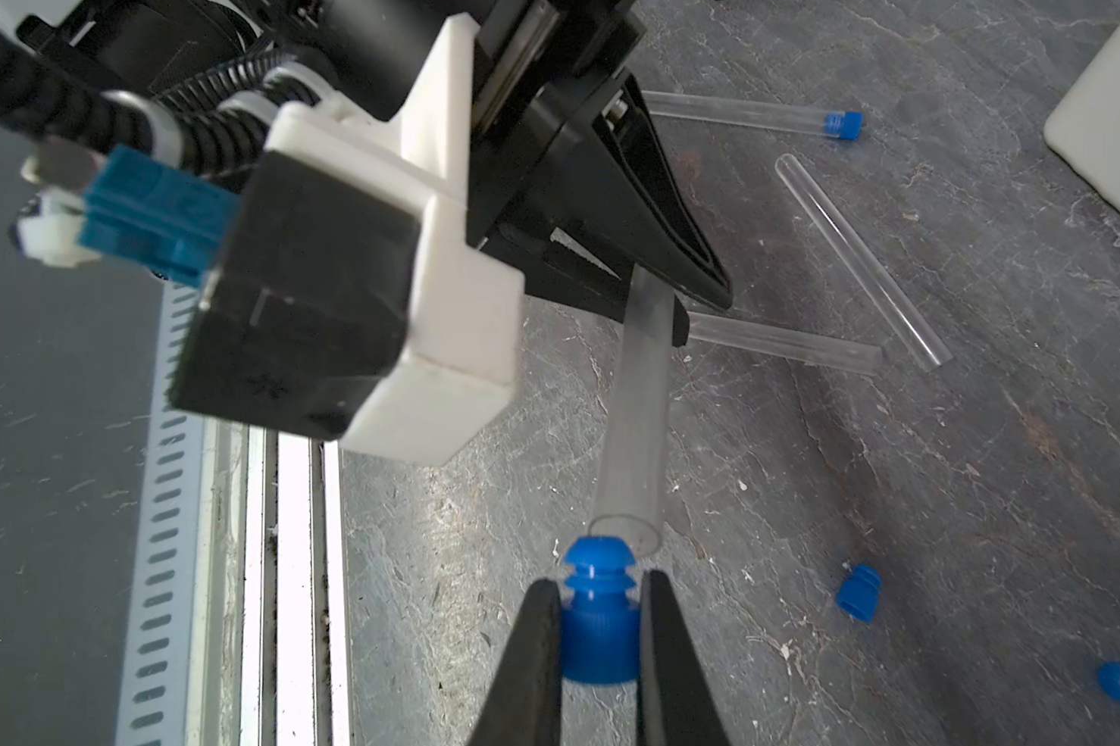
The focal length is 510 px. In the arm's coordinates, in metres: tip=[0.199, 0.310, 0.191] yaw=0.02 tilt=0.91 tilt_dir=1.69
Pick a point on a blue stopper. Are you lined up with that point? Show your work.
Blue stopper: pixel (600, 618)
Spot straight below the gripper: (589, 621)
Gap right in the image ≈ 0.003 m
Gap up in the image ≈ 0.001 m
Image right, in the arm's axes = (cos(yaw), sin(yaw)) = (cos(0.02), sin(0.02)) = (1.000, 0.020)
Image up, in the arm's axes = (-sin(yaw), cos(yaw)) = (-0.020, 1.000)
Move = gap right × image right + gap up × image up = 0.003 × (1.000, 0.020) + 0.001 × (-0.020, 1.000) = (0.003, 0.001) m
Target = tip + move = (0.199, 0.310) + (0.003, 0.001) = (0.202, 0.311) m
Length of the move = √(0.003² + 0.001²) = 0.003 m
Lined up (within 0.02 m)? 0.003 < 0.02, so yes
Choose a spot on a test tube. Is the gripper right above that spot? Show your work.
Test tube: pixel (928, 350)
Spot straight below the gripper: (589, 621)
Gap right in the image ≈ 0.169 m
Gap up in the image ≈ 0.119 m
Image right, in the arm's axes = (cos(yaw), sin(yaw)) = (cos(0.02), sin(0.02)) = (1.000, 0.020)
Image up, in the arm's axes = (-sin(yaw), cos(yaw)) = (-0.020, 1.000)
Move = gap right × image right + gap up × image up = 0.169 × (1.000, 0.020) + 0.119 × (-0.020, 1.000) = (0.167, 0.122) m
Target = tip + move = (0.199, 0.310) + (0.167, 0.122) = (0.366, 0.432) m
Length of the move = √(0.167² + 0.122²) = 0.207 m
Lined up (within 0.02 m)? 0.207 ≥ 0.02, so no
